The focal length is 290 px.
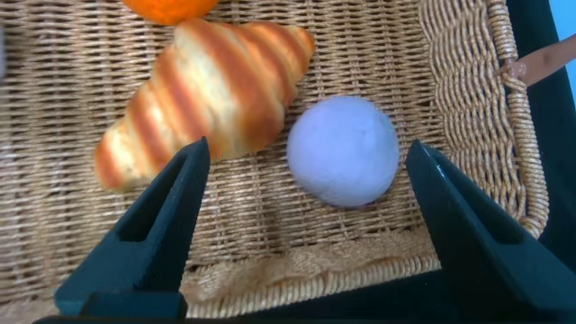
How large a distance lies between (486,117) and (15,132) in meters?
0.30

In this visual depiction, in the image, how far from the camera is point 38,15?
186 millimetres

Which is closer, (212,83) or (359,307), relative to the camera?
(212,83)

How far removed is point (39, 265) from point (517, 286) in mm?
227

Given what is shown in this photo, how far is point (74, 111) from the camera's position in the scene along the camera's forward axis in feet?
0.60

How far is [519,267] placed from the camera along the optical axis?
0.07 meters

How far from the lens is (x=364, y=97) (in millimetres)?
223

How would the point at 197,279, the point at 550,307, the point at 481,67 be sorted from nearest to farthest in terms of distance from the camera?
the point at 550,307 < the point at 197,279 < the point at 481,67

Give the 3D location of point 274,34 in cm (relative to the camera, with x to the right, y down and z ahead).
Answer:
(-0.7, -7.8, 17.4)

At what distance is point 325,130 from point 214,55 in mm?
70

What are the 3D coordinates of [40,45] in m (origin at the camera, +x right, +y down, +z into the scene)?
(-0.157, -0.076, 0.185)

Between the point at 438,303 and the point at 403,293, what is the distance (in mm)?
29

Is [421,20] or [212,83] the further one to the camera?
[421,20]

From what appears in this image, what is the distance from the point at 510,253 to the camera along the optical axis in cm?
7.7

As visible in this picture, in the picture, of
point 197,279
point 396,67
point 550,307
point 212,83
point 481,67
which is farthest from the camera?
point 396,67

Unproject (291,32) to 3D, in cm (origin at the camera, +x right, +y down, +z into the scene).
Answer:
(0.3, -8.3, 18.3)

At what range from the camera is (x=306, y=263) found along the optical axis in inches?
6.47

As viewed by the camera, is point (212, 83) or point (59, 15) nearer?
point (212, 83)

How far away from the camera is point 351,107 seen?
0.17m

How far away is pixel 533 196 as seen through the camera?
169 millimetres

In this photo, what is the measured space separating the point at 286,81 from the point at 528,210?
16.2cm

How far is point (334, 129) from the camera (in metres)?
0.16

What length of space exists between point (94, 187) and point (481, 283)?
202 mm
